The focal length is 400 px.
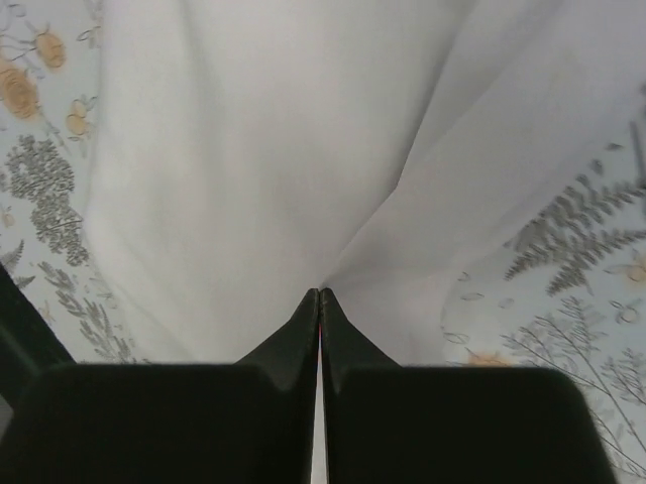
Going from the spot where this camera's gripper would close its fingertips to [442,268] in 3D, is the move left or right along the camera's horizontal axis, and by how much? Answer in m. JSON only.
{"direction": "right", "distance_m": 0.056}

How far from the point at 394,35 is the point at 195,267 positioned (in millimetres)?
154

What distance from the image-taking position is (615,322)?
17.0 centimetres

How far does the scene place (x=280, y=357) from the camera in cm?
8.4

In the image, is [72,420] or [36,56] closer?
[72,420]

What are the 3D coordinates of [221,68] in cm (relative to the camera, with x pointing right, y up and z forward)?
(-4.6, 8.0, 17.7)

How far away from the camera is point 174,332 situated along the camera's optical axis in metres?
0.250

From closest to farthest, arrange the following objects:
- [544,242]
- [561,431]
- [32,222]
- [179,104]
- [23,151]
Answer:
[561,431] < [544,242] < [179,104] < [23,151] < [32,222]

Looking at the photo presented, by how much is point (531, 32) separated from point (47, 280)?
32.0cm

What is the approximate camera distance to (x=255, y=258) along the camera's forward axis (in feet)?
0.690

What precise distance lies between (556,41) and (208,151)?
6.01 inches

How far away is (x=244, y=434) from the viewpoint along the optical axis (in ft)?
0.114

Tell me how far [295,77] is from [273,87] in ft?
0.037

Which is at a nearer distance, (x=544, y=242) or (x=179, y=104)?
(x=544, y=242)

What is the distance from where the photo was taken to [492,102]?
0.151m

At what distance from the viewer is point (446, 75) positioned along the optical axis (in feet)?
0.502

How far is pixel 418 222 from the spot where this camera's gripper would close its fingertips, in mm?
57

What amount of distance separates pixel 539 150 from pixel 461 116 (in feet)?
0.107

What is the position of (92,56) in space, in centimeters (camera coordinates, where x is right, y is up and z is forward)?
(-12.0, 9.9, 20.4)

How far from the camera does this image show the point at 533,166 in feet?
0.510

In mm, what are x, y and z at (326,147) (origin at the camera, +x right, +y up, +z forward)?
(1, 44, 177)

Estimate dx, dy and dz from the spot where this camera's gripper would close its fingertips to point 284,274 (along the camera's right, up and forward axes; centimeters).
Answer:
(-1.9, 0.4, 5.9)

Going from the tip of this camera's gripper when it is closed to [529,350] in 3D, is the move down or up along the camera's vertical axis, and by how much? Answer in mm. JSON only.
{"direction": "down", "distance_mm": 30}

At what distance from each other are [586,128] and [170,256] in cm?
20.8

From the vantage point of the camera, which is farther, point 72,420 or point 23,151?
point 23,151

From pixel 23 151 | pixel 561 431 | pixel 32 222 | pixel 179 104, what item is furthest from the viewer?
pixel 32 222

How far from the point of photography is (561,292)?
173 mm
